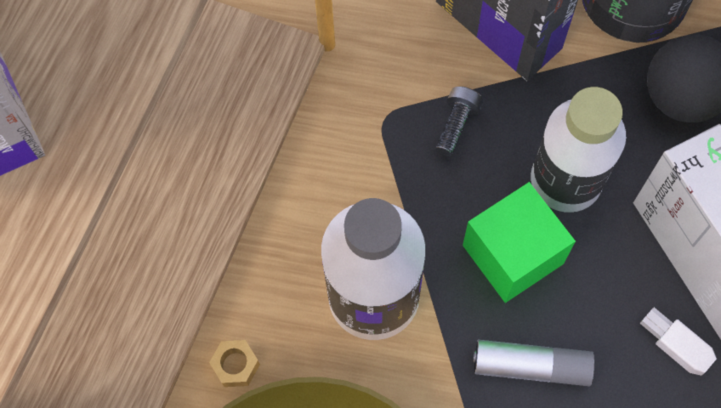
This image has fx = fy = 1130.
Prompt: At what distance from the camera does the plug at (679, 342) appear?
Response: I'd say 0.684 meters.

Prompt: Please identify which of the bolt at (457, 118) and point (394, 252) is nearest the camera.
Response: Point (394, 252) is the nearer one.

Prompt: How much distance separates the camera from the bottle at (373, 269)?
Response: Close to 0.599 meters.

